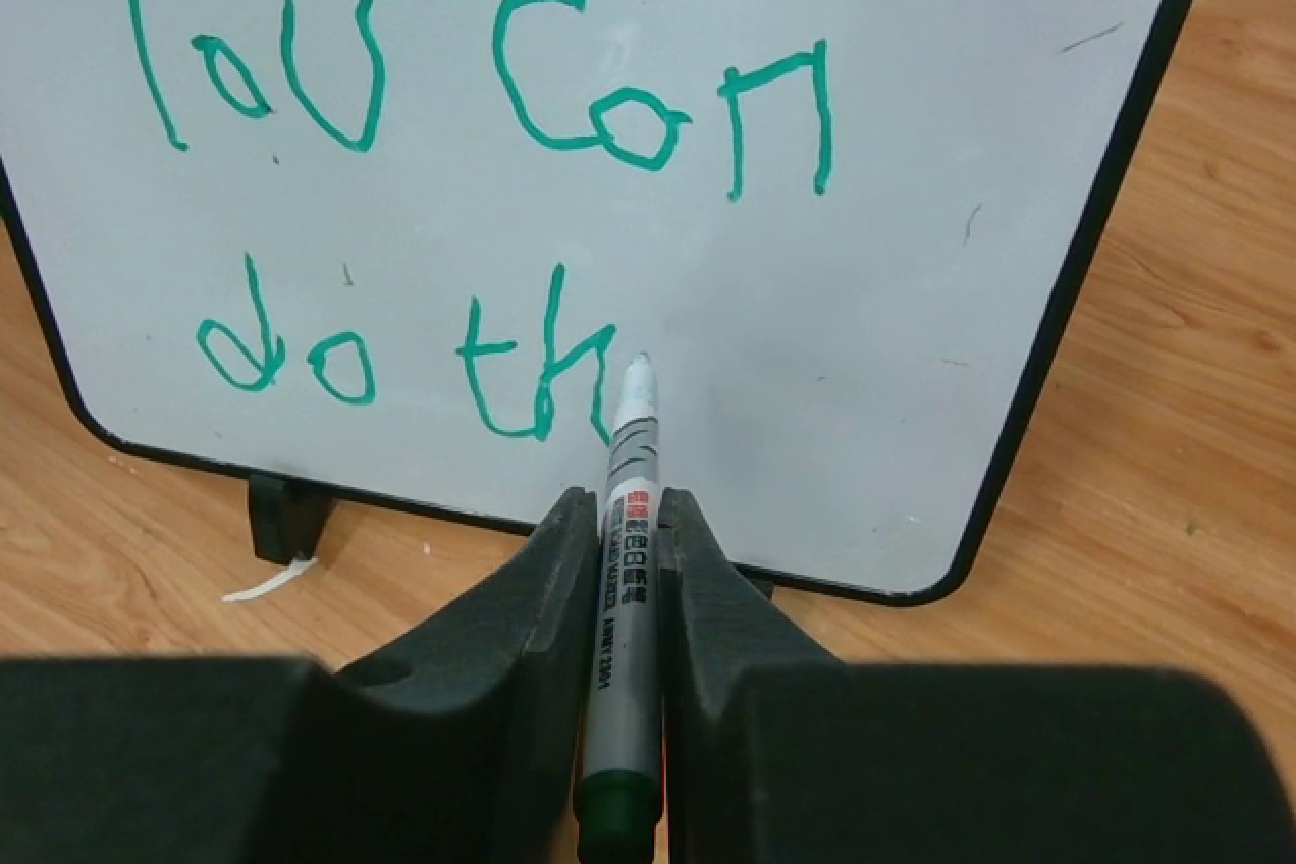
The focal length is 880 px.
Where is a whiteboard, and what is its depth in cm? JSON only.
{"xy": [418, 157], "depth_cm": 22.2}
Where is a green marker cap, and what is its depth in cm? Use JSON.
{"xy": [618, 803], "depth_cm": 9.4}
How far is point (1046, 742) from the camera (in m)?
0.032
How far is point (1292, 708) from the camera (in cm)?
28.1
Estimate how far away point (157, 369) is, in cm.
27.6
